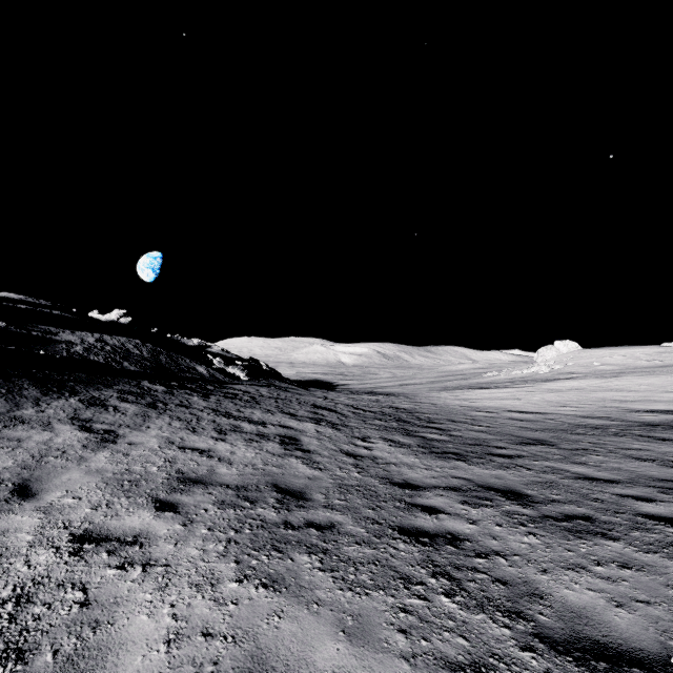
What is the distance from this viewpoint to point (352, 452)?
9.02 meters

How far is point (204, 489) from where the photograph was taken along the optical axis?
19.0ft

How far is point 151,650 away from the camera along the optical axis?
2.58 m

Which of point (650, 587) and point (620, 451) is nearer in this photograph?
point (650, 587)

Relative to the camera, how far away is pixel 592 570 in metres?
3.87

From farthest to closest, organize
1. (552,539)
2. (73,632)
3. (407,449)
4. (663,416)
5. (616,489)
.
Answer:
(663,416) > (407,449) > (616,489) > (552,539) > (73,632)

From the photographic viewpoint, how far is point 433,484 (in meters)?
6.89

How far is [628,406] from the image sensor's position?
708 inches

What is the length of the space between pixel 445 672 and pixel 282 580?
1646 mm

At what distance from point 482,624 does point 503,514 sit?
9.11 ft

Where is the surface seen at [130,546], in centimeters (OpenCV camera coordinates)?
(-240, 245, 393)

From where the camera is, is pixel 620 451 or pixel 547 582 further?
pixel 620 451

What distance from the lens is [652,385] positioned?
22719 millimetres

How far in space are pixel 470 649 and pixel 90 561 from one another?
12.7 ft

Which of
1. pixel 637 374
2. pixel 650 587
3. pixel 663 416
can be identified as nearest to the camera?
pixel 650 587

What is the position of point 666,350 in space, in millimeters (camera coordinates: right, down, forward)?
(34595, 1490, 35312)

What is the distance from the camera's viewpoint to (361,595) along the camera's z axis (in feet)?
10.7

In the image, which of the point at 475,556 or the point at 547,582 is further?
the point at 475,556

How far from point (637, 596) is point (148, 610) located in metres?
4.75

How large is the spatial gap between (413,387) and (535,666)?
43.2m

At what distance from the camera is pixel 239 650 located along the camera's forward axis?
2.59m

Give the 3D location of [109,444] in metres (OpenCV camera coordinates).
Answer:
(-5.36, 2.55, 7.95)

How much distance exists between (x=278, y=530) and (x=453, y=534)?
2447 mm
